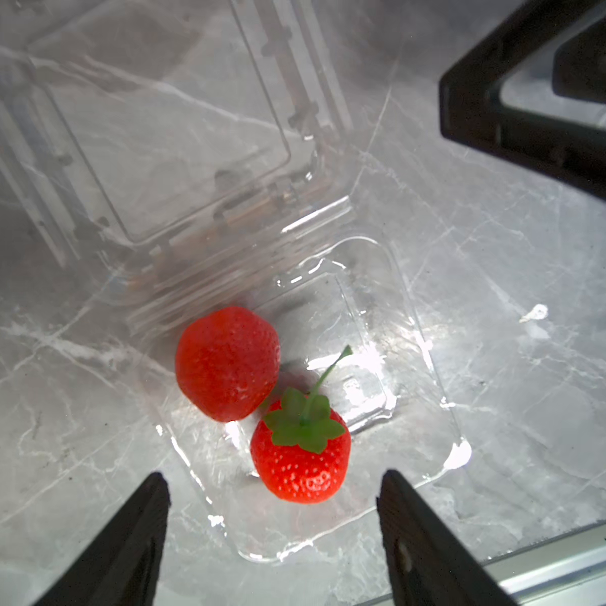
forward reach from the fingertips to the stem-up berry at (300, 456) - 23 mm
